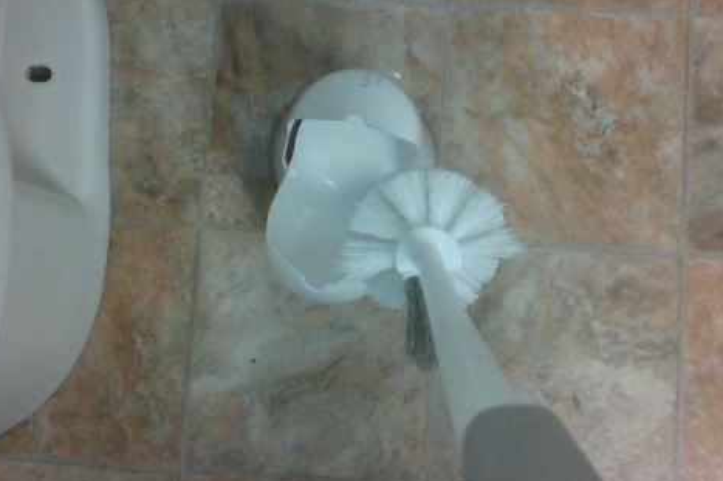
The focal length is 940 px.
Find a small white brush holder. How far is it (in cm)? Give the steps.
Location: (355, 130)
Opposite edges: (283, 282), (391, 81)
Size in the image = sqrt((391 - 283)**2 + (282 - 81)**2) = 228 px
Real size ~ 15.0 cm
Distance = focal length * real size / size in the image = 940 * 15.0 / 228 = 61.8 cm
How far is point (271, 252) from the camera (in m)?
0.625
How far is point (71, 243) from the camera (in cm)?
73.5
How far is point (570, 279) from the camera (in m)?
0.754
